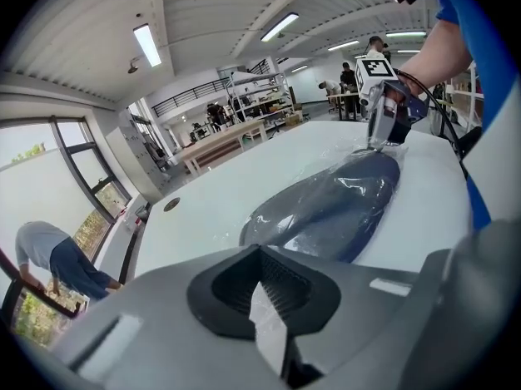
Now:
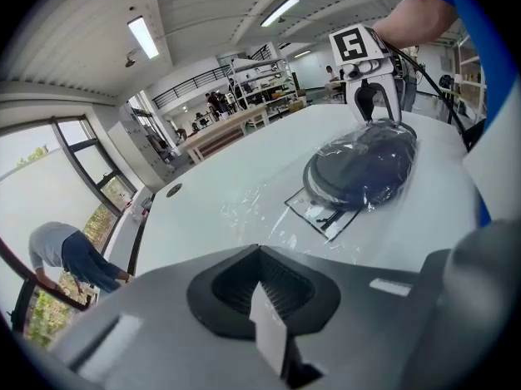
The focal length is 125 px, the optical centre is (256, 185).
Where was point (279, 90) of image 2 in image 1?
[276, 104]
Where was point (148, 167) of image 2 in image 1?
[144, 175]
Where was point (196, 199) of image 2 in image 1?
[197, 214]
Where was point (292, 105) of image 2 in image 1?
[288, 118]
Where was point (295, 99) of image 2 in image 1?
[291, 113]
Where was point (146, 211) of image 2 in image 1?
[140, 220]
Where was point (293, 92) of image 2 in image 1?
[289, 106]
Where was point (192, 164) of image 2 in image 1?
[189, 174]
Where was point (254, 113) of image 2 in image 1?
[252, 126]
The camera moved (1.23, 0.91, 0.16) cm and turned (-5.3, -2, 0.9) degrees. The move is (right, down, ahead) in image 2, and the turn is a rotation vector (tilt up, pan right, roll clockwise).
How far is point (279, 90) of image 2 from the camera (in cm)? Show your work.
In image 1: (276, 104)
Lens distortion: too large to triangulate
Depth ≈ 362.4 cm
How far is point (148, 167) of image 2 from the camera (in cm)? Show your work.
In image 1: (144, 175)
Lens distortion: too large to triangulate
Depth ≈ 232.5 cm
